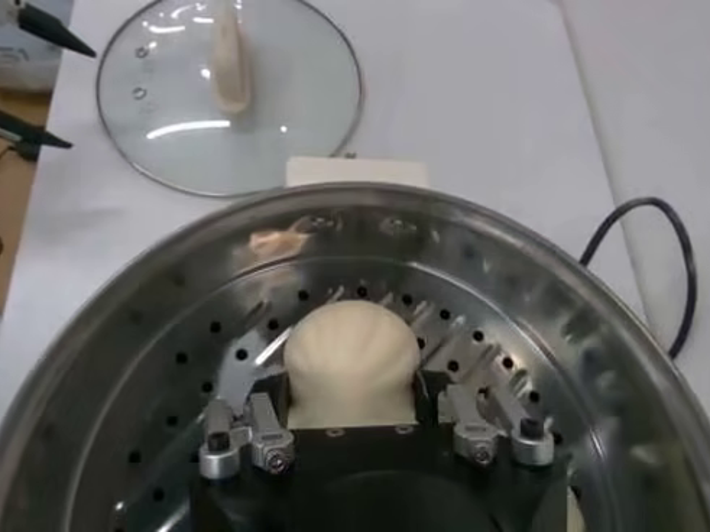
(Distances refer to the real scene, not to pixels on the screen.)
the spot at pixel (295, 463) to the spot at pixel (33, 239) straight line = 40.0 centimeters
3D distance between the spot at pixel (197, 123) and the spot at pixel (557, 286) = 38.4 centimeters
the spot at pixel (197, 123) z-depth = 47.5 centimeters
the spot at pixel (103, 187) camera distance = 44.9 centimeters
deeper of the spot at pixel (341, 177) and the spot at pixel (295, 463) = the spot at pixel (341, 177)
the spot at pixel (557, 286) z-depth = 23.4 centimeters
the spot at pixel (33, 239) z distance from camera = 42.2 centimeters
